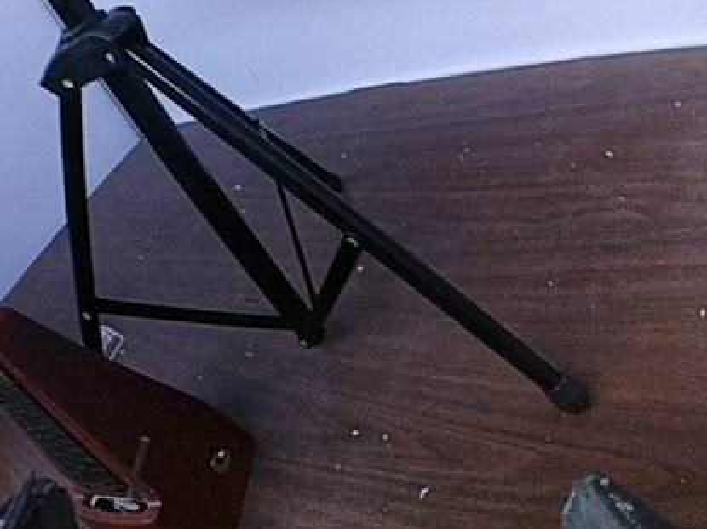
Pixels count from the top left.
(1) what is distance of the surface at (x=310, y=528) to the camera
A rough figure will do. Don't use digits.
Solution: Thirty-three centimetres
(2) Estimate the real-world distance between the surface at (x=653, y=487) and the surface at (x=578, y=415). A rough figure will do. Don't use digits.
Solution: Six centimetres
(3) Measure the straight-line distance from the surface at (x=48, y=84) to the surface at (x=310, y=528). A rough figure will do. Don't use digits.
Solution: Twenty-nine centimetres
